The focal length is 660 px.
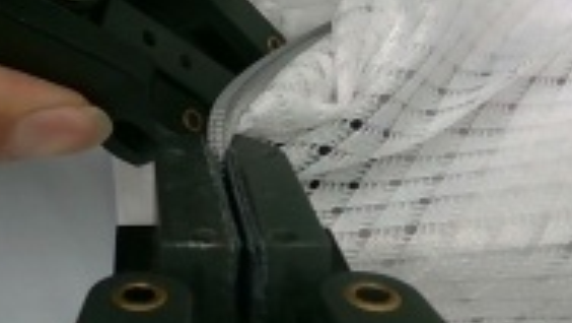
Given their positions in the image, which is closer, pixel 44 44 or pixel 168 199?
pixel 168 199

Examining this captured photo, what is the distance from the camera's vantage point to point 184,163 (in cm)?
10.1

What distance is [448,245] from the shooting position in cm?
13.5

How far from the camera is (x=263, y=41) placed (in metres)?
0.161

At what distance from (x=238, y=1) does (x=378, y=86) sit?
0.140 ft

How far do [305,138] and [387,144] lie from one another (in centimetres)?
1.8

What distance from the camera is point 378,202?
0.138 metres

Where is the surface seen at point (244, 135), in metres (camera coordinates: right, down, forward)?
(-0.008, -0.005, 0.121)

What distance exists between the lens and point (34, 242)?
0.659ft

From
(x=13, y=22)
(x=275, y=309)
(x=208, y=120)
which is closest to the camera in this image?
(x=275, y=309)

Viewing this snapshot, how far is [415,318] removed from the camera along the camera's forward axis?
7.0 centimetres

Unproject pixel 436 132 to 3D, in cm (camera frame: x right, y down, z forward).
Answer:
(3.0, -0.6, 14.6)

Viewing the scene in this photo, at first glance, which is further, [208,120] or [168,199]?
[208,120]

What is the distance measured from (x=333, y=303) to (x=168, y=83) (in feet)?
0.250

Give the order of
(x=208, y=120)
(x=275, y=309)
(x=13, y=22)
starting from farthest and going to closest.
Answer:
(x=208, y=120) → (x=13, y=22) → (x=275, y=309)

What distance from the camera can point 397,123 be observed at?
0.462ft

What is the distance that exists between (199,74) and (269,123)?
0.058 feet

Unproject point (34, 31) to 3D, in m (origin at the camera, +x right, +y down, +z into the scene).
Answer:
(-0.043, -0.023, 0.109)

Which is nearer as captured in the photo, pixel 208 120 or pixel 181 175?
pixel 181 175

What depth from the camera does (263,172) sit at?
96 millimetres

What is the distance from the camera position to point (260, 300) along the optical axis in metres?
0.079

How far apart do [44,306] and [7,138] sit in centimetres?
9.3
